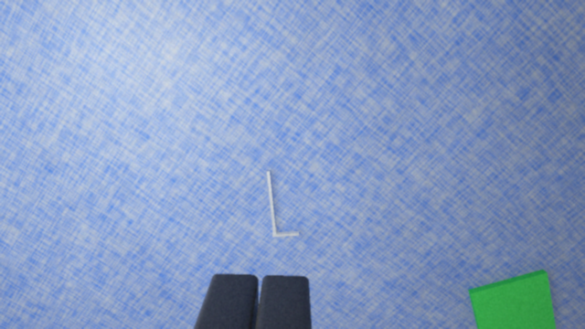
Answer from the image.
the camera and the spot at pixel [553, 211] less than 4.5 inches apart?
no
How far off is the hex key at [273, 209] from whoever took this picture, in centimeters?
around 26.2 centimeters
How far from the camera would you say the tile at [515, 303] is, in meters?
around 0.284 meters
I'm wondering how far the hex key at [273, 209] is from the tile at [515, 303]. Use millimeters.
around 215 millimeters
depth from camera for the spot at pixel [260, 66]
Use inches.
around 9.1 inches
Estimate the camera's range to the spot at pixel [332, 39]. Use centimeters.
around 22.6 centimeters
